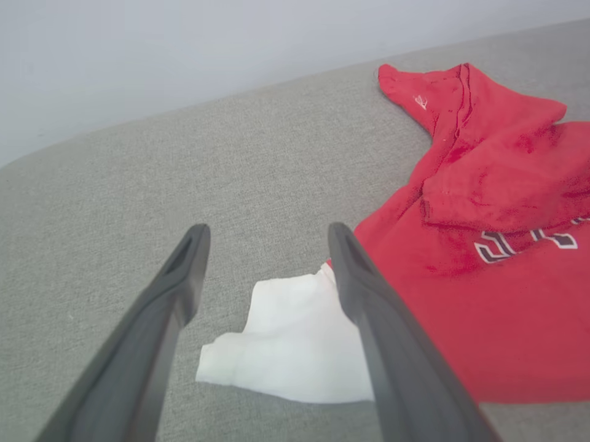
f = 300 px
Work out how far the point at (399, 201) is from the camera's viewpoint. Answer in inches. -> Roughly 8.7 in from the viewpoint.
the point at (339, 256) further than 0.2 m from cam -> No
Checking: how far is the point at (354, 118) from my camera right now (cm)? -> Approximately 31.0 cm.
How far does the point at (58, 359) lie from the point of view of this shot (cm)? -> About 19.3 cm from the camera.
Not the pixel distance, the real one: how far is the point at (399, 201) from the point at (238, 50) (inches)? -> About 16.4 in.
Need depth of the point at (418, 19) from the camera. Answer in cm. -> 53.0 cm, roughly.
